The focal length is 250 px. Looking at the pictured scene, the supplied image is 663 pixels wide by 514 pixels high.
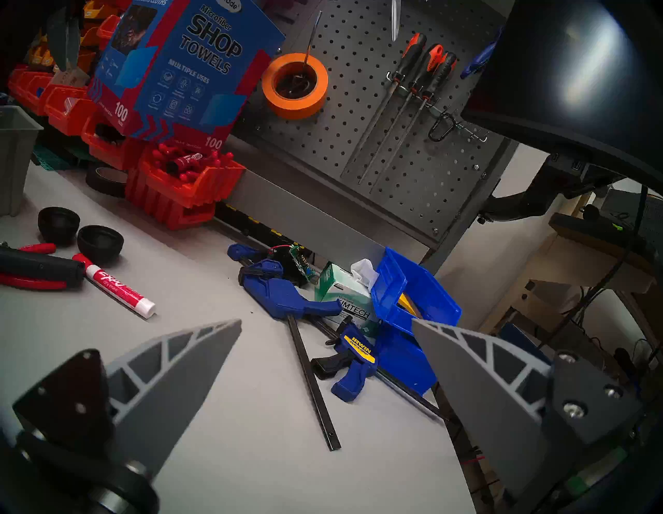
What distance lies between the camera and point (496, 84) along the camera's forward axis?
0.934 feet

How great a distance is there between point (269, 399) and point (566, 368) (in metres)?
0.269

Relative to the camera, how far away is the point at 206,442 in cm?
18.0

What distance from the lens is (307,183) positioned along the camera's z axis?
550mm

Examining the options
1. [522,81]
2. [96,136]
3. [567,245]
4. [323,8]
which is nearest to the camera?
[522,81]

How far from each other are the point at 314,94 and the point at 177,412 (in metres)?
0.477

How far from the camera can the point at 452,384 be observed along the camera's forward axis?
0.260 ft

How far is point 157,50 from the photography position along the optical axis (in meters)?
0.239

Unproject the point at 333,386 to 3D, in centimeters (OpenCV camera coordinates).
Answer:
(0.9, 16.4, 30.5)

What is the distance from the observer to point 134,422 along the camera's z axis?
50 mm

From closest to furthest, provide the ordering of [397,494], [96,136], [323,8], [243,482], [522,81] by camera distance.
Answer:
[243,482], [397,494], [522,81], [96,136], [323,8]

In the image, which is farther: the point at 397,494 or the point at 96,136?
the point at 96,136

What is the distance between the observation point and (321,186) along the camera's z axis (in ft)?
1.796

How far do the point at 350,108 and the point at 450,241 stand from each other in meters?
0.338

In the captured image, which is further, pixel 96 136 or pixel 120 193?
pixel 120 193

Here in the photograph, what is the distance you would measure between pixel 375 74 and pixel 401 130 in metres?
0.119

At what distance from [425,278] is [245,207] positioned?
385mm

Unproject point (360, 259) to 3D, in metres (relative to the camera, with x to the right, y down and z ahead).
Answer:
(0.068, 0.009, 0.516)

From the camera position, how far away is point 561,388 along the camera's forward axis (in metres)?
0.044

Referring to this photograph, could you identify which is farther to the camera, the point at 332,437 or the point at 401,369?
the point at 401,369

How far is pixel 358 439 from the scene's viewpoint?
260 millimetres

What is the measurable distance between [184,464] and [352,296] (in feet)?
1.132

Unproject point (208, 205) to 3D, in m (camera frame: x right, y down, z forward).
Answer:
(-0.239, -0.099, 0.492)
